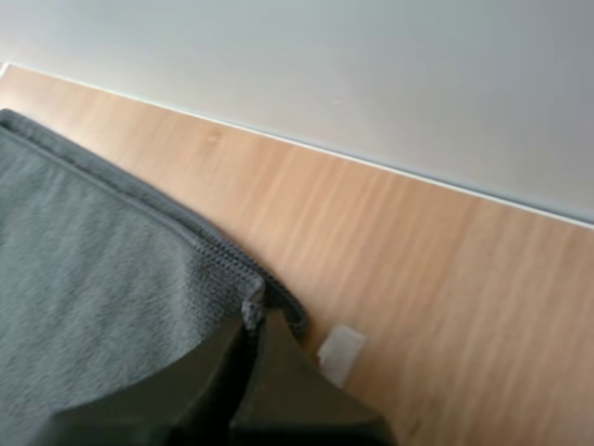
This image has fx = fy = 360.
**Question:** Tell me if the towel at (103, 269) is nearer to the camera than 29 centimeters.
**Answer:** Yes

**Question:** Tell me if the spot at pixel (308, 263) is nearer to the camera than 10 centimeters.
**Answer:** No

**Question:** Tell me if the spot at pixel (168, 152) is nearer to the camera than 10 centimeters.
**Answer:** No

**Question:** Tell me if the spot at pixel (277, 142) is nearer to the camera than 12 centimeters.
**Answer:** No

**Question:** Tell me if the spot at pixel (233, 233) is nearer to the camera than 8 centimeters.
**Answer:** No

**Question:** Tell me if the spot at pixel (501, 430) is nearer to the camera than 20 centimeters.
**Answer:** Yes

